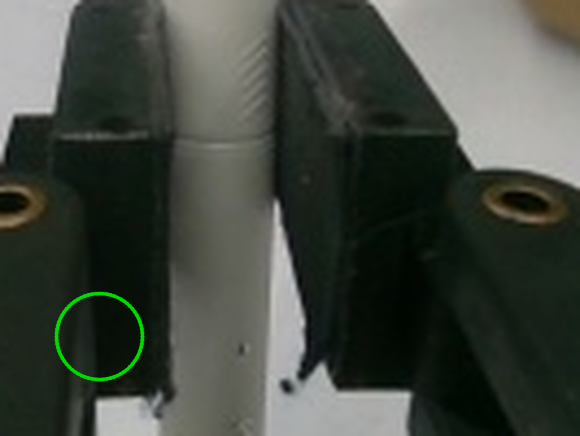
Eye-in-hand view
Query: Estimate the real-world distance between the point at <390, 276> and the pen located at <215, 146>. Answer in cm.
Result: About 2.4 centimeters, straight-line.
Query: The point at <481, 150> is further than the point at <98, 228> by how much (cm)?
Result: I'd say 18.7 centimeters.
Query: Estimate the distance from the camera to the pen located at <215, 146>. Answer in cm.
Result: The pen located at <215, 146> sits about 9.9 centimeters away.
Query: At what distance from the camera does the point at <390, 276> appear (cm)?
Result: It's roughly 8.8 centimeters from the lens.
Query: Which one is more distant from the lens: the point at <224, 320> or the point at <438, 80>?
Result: The farther one is the point at <438, 80>.
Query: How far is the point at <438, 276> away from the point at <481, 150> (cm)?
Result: Close to 19.0 centimeters.
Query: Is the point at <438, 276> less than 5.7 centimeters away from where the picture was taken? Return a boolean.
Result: False
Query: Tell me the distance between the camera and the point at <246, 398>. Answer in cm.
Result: I'd say 11.3 centimeters.
